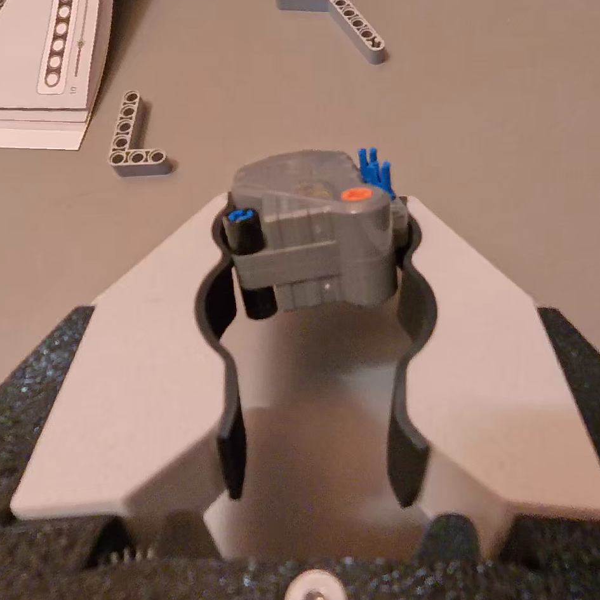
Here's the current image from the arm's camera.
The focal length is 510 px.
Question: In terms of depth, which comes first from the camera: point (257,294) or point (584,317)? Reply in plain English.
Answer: Of point (257,294) and point (584,317), the one in front from the camera's view is point (257,294).

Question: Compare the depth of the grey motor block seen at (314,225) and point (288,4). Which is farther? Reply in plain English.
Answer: Between the grey motor block seen at (314,225) and point (288,4), the object deeper in the scene is point (288,4).

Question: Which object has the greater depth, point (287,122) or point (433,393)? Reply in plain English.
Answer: Of point (287,122) and point (433,393), the one with the larger depth is point (287,122).

